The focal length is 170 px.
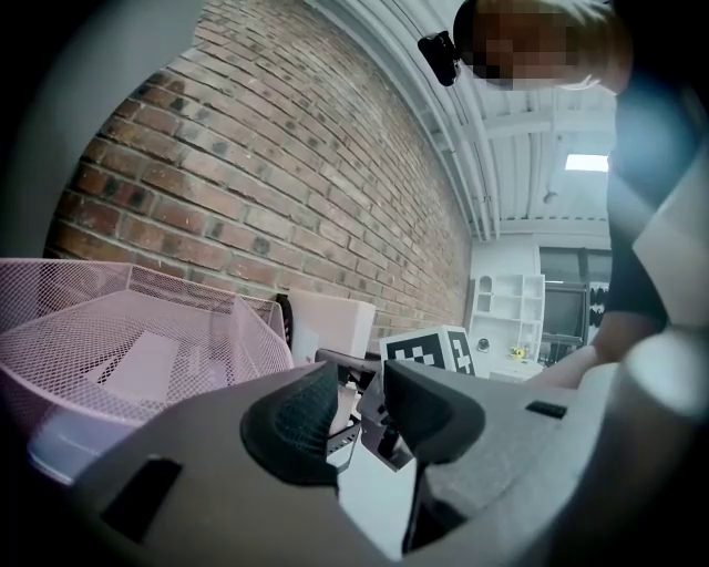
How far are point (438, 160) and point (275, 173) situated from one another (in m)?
1.53

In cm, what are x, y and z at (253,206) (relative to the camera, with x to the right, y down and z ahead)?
(-23.5, -16.5, 32.7)

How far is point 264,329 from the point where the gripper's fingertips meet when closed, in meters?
0.10

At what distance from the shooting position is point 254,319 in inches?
6.76

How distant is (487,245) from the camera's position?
2.35 metres

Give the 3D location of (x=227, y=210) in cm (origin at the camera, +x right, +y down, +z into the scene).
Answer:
(-27.4, -14.5, 28.9)

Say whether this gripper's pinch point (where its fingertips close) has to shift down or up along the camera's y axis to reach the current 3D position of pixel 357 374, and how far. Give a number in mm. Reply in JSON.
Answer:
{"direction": "down", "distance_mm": 59}

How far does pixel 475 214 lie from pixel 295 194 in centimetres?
238.5

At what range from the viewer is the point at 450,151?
1154mm

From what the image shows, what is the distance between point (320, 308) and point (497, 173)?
249.7 cm

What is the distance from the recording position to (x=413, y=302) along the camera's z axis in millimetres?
918

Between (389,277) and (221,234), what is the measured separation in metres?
0.61

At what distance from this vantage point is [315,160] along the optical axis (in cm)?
42.5

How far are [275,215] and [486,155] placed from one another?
1.72 metres

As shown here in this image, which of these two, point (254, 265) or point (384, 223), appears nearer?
point (254, 265)

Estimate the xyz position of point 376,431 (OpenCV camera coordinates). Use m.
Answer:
(0.021, 0.164, 0.142)

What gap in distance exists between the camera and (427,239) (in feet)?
3.32

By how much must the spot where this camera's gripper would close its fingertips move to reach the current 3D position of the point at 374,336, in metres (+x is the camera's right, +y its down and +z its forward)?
(0.069, 0.186, 0.563)

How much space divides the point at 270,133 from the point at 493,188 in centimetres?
202.0

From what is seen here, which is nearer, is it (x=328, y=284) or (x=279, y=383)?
(x=279, y=383)

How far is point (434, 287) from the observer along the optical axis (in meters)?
1.16

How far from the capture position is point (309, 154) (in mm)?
409

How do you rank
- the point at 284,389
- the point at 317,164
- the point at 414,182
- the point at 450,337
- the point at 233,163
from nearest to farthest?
1. the point at 284,389
2. the point at 450,337
3. the point at 233,163
4. the point at 317,164
5. the point at 414,182

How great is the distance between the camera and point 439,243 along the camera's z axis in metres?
1.19

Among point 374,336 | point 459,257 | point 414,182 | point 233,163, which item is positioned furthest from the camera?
point 459,257

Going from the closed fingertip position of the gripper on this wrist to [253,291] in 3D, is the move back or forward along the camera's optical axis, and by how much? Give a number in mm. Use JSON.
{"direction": "forward", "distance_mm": 233}

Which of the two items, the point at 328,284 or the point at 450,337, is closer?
the point at 450,337
